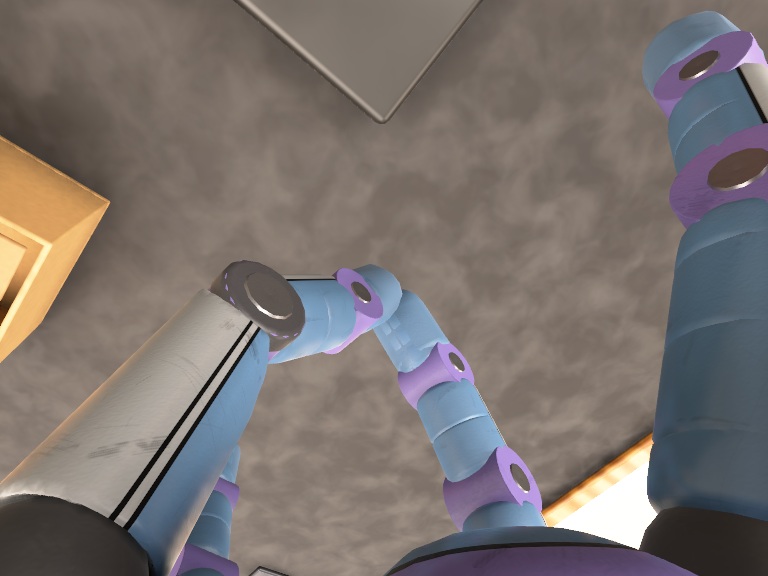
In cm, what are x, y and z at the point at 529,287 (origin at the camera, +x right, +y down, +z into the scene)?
(15.6, -0.1, 47.8)

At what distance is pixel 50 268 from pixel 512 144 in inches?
15.53

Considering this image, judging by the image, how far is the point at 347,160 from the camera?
1.295ft

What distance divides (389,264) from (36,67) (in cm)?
32.4

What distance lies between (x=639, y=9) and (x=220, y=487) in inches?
17.52

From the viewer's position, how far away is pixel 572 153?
0.411 m

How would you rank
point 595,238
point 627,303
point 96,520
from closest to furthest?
1. point 96,520
2. point 595,238
3. point 627,303

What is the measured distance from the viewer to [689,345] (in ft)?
0.201

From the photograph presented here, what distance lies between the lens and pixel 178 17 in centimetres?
33.2

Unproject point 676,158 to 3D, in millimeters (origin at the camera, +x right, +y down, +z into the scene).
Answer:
(61, -27, 93)

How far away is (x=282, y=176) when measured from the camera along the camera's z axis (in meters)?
0.396

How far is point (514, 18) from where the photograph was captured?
0.353 metres

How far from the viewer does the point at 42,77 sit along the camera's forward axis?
34.2cm

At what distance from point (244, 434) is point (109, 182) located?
0.320 meters

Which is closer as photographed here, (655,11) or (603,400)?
(655,11)

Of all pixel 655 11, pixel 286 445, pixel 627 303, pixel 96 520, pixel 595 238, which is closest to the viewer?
pixel 96 520

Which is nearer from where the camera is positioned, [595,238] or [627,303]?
[595,238]

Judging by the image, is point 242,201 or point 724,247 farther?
point 242,201

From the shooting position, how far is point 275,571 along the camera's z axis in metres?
0.687

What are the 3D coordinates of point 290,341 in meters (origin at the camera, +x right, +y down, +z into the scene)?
(-0.021, 0.012, 0.099)

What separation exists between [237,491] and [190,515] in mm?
145

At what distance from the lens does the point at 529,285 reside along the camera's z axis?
0.477 meters

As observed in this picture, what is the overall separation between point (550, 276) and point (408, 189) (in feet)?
0.603
